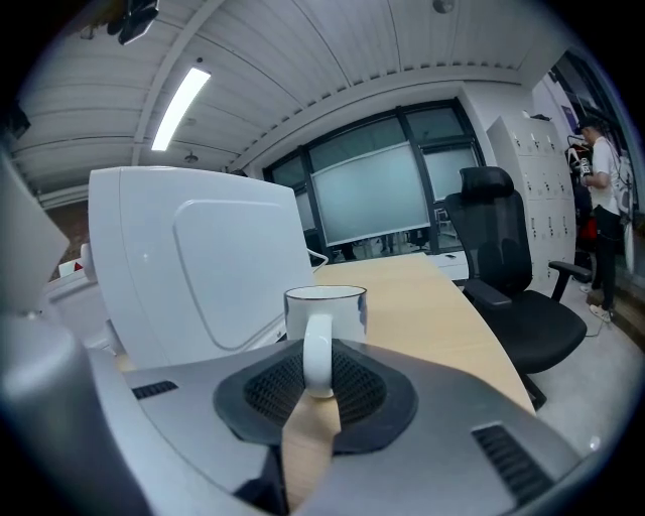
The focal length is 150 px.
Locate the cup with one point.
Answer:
(326, 308)

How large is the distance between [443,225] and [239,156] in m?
3.738

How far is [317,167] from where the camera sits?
2.420 m

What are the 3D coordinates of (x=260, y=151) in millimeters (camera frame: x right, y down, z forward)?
(-1041, -1977, 2242)

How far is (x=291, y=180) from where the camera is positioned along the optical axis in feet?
8.754

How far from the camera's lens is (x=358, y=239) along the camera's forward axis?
2380mm

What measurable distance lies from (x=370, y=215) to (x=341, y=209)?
0.481 meters

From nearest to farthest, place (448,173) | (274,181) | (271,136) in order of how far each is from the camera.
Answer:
(448,173), (271,136), (274,181)

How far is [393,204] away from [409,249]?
2.344 feet

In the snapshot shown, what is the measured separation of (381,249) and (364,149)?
1616 millimetres

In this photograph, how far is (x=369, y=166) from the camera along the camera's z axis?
199.8 cm

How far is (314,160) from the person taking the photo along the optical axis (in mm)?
2402

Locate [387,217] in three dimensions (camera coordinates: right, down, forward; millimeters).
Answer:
(1007, -681, 2087)

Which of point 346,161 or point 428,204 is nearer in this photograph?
point 428,204

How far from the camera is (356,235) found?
2.369 m

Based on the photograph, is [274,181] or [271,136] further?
[274,181]

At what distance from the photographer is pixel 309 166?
2.402m

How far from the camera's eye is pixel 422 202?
1.799m
